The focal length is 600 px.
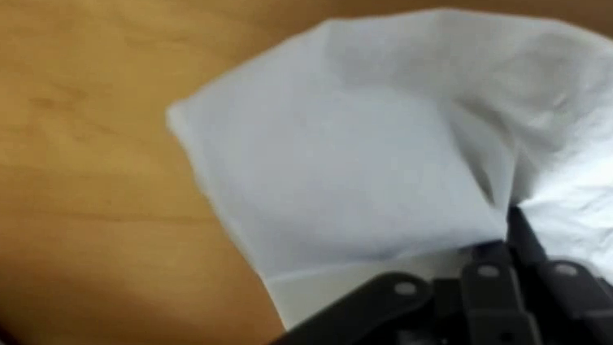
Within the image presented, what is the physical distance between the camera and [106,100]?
0.20m

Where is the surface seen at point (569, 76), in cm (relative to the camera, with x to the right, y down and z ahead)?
(6.5, -2.4, 14.1)

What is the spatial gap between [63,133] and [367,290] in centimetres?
13.1

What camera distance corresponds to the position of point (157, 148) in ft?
0.67

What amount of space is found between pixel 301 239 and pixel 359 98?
0.04m

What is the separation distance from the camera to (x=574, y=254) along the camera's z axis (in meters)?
0.16

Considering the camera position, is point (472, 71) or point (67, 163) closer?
point (472, 71)

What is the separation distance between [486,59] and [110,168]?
13.0 cm

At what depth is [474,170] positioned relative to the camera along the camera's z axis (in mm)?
149

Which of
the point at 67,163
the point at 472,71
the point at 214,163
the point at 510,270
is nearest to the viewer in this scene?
the point at 510,270

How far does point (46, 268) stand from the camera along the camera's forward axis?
9.10 inches

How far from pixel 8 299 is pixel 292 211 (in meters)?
0.14

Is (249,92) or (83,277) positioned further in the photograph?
(83,277)

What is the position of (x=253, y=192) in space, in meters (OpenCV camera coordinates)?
(-0.014, 0.005, 0.165)

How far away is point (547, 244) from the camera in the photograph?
156 millimetres

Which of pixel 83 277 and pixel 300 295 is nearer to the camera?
pixel 300 295

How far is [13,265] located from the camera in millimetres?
232

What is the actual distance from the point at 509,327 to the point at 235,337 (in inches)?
6.13

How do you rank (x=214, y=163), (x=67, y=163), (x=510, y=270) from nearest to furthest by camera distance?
(x=510, y=270) < (x=214, y=163) < (x=67, y=163)

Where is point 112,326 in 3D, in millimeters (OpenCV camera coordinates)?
(-73, 59, 239)

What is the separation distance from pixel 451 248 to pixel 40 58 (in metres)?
0.14

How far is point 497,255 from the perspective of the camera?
0.13 meters

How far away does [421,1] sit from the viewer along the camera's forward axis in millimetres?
173
